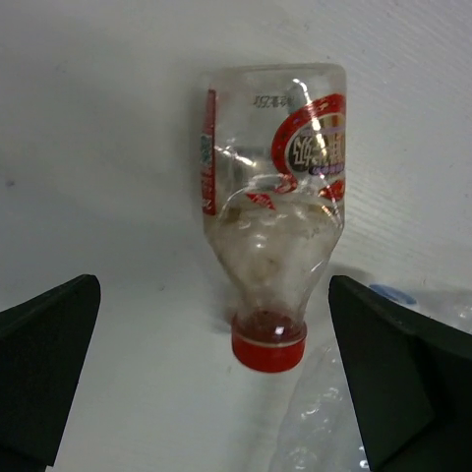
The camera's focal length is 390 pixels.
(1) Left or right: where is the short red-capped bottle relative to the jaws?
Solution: right
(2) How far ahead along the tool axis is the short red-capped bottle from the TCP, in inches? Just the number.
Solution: 1.4
